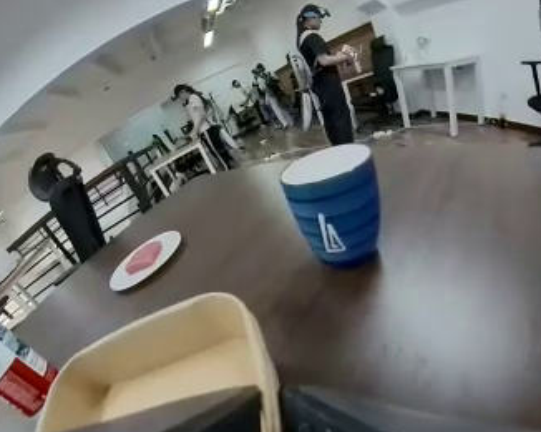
distance from the spot at pixel (374,283) to the container at (143,361) (millimetres) ... 195
front-most of the spot at pixel (387,44), the spot at pixel (196,188) ... spot at pixel (196,188)
the spot at pixel (422,105) depth (from camera) (millimetres) ... 3017
